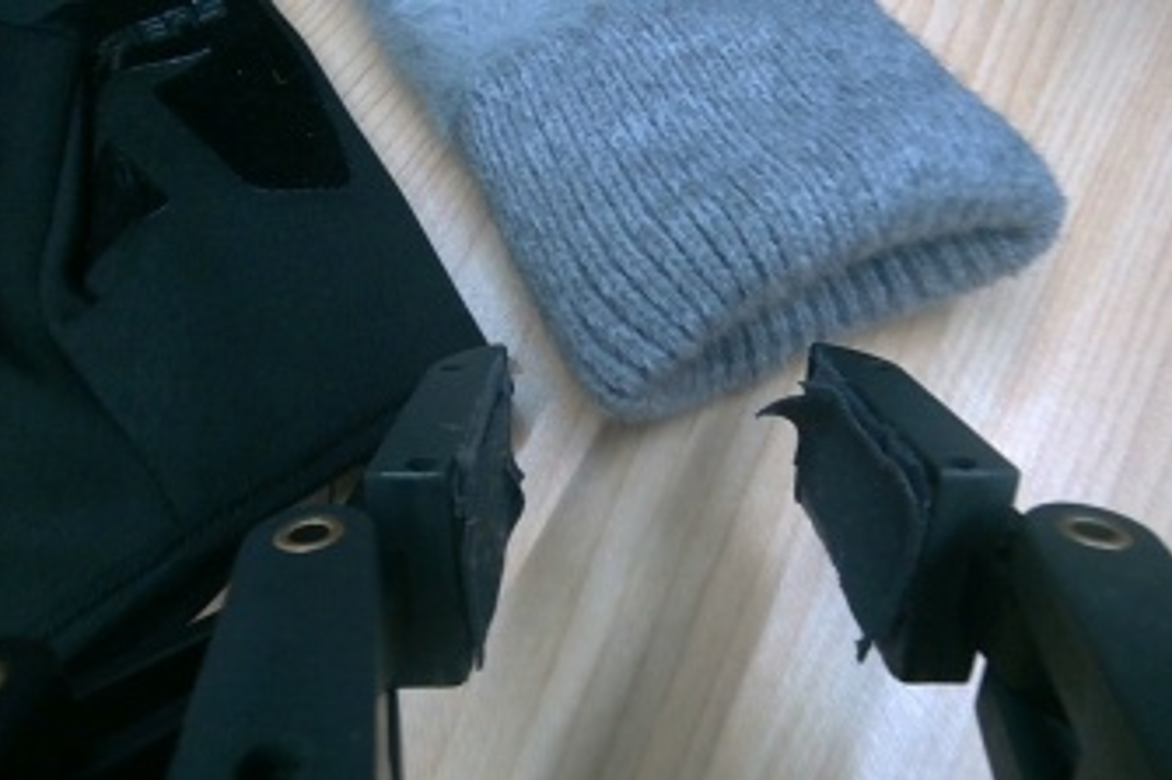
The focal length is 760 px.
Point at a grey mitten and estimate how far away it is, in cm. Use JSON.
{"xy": [753, 183], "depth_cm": 11.5}
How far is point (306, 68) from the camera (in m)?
0.144
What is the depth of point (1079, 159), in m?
0.153
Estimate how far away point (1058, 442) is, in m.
0.127
